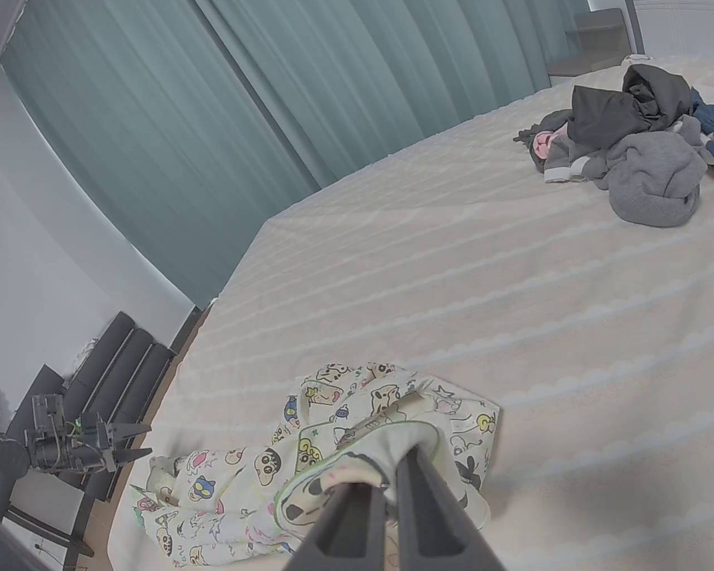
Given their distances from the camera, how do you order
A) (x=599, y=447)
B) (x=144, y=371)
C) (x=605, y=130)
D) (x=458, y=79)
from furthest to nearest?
1. (x=144, y=371)
2. (x=458, y=79)
3. (x=605, y=130)
4. (x=599, y=447)

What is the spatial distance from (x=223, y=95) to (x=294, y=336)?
145.0 centimetres

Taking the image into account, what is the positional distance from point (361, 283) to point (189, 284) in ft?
7.249

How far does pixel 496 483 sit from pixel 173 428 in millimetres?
684

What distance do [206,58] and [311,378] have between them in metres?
1.671

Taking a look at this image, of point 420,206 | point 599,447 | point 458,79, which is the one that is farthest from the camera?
point 458,79

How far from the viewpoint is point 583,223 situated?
1.190ft

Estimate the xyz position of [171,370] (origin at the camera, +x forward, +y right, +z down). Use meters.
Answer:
(1.977, -1.433, 0.637)

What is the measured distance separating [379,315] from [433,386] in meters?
0.186

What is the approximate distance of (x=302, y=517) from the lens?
0.251ft

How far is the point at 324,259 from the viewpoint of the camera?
75.0 centimetres

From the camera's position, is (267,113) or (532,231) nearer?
(532,231)

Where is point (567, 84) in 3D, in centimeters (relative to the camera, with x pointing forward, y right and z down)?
(80.2, 79.0, -78.7)

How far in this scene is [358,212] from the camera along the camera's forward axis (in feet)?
2.691

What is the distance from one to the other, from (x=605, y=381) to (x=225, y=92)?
180.8 cm

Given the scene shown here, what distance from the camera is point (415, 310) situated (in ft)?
1.443

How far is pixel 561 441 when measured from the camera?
206mm

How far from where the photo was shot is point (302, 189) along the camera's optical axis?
1.618 m

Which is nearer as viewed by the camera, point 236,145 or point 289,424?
point 289,424

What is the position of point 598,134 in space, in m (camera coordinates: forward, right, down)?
(0.345, 0.389, -0.253)

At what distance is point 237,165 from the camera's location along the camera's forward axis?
1.570 metres

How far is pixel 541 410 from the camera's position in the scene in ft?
0.780

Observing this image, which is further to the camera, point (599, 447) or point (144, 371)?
point (144, 371)
